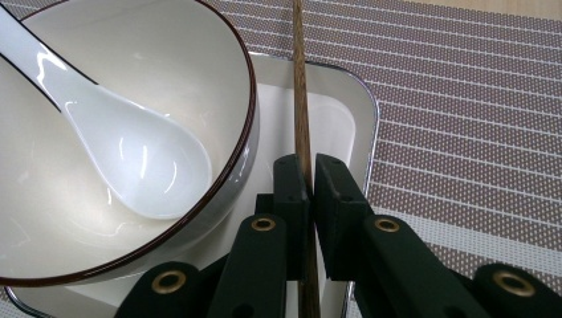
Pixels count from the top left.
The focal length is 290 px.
**Question:** Who is nearer to the camera, the surface at (510, 107) or the surface at (391, 260)?
**Answer:** It looks like the surface at (391, 260) is nearer.

**Question:** The surface at (25, 182) is how far from the surface at (510, 107)?
**Answer:** I get 24.3 cm.

**Question:** Depth of the surface at (488, 127) from the viewer?
**Answer:** About 15.8 cm.

**Question:** Along the viewing direction, how far away is the surface at (443, 60)?
**Answer:** Somewhere near 17.8 cm.

**Question:** Does the surface at (41, 187) fall at a range of less than 9 cm from the camera? Write 1 for yes and 0 for no.
**Answer:** 0

